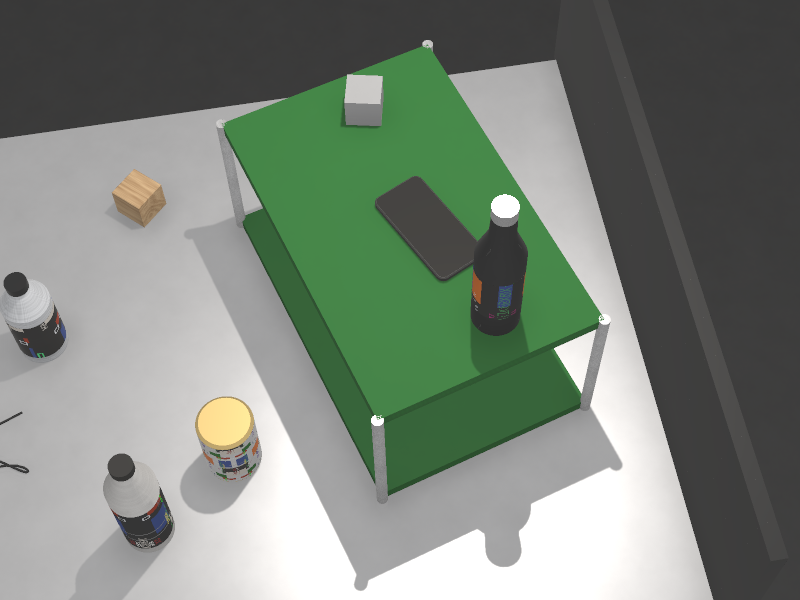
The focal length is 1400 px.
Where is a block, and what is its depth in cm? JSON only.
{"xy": [364, 100], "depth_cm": 178.1}
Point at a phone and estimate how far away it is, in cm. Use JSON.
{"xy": [428, 227], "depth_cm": 172.9}
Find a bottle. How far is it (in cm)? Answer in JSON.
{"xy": [499, 271], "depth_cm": 153.7}
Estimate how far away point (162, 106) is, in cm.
313.7
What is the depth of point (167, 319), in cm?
195.1
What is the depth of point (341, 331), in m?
1.666
